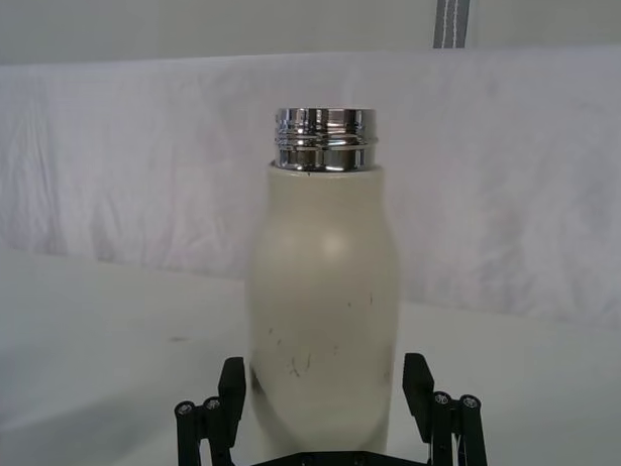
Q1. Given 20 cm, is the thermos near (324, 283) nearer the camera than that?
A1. Yes

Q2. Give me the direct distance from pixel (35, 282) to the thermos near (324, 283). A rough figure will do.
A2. Roughly 59 cm

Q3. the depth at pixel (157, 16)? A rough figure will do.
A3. Roughly 78 cm

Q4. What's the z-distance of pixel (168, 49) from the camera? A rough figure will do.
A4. Roughly 80 cm

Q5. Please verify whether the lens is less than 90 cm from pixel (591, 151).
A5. Yes

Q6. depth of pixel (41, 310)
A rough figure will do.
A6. Roughly 48 cm

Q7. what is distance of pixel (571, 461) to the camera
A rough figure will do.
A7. Roughly 26 cm

